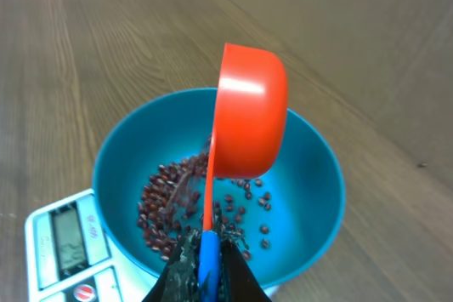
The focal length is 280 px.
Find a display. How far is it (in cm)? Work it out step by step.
Pixel: (70, 252)
Opposite edges: (56, 241), (82, 237)
Size in the image = √((82 - 56)² + (241 - 237)²) = 26 px
Physical size ≈ 2.2 cm
Depth = focal length · physical size / size in the image = 280 · 2.2 / 26 = 23.7 cm
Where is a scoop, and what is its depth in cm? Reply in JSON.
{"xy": [250, 111], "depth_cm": 11.7}
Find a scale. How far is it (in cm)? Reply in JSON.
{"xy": [80, 270], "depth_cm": 21.4}
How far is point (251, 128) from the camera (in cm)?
11.8
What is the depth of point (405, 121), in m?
0.357
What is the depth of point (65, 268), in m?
0.216
